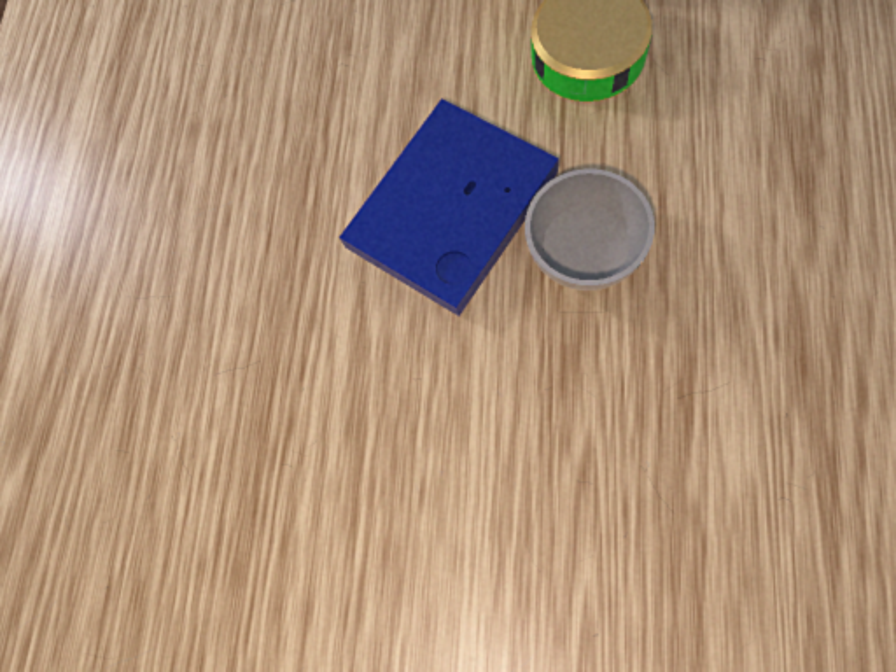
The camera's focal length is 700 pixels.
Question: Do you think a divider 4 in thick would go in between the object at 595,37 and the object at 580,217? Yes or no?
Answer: No.

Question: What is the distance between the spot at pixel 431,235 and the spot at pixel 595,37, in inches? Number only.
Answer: 7

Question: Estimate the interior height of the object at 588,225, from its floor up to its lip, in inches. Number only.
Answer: 1

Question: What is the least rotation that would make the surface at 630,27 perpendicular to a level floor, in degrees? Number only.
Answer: 90

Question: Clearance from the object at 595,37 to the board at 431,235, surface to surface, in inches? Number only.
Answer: 2

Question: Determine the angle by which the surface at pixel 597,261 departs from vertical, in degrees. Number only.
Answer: 90

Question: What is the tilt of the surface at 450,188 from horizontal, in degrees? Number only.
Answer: 0

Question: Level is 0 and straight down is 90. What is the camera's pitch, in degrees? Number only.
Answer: 72

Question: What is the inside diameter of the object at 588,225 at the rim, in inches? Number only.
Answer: 3

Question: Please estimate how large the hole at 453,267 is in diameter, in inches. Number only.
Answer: 1

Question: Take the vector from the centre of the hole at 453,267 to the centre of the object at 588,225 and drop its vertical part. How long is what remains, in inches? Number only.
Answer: 4

